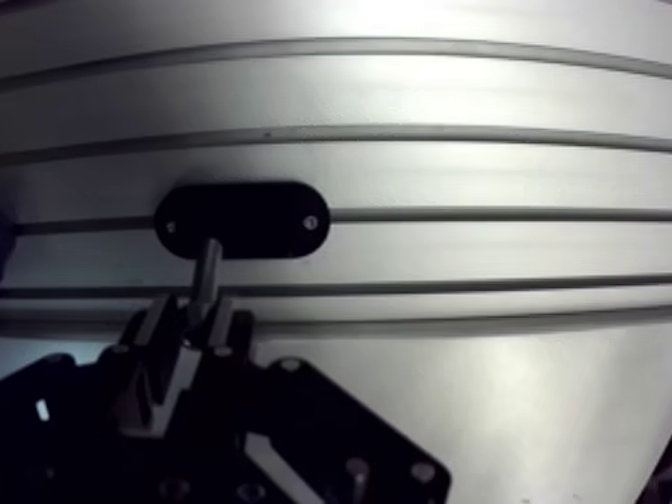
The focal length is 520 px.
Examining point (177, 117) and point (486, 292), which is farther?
point (486, 292)

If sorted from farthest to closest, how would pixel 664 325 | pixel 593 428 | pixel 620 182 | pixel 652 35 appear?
pixel 593 428, pixel 664 325, pixel 620 182, pixel 652 35

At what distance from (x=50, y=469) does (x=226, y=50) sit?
0.803 feet

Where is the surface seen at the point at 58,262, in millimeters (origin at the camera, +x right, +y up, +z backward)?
(-187, -6, -312)

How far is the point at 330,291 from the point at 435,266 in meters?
0.069

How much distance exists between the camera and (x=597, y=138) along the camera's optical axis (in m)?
0.293

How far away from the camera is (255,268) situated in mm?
318

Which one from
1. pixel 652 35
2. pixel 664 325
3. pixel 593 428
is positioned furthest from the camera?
pixel 593 428

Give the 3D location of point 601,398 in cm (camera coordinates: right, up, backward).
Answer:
(21.4, -11.4, -35.8)

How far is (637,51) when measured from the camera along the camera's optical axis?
10.37 inches

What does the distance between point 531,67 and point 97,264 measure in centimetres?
29.9

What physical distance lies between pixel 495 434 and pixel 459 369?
79 millimetres

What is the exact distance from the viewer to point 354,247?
1.030ft

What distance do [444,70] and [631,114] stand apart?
5.08 inches

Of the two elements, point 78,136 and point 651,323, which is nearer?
point 78,136

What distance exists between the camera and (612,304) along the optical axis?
338 mm

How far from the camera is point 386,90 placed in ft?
0.902

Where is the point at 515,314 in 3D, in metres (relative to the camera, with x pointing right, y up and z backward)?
(0.124, -0.042, -0.337)

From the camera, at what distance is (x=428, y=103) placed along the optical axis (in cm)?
27.8

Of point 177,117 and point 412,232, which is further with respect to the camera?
point 412,232

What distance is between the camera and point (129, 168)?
0.945 feet

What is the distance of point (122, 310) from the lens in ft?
1.080

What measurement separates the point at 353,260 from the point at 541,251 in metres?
0.124
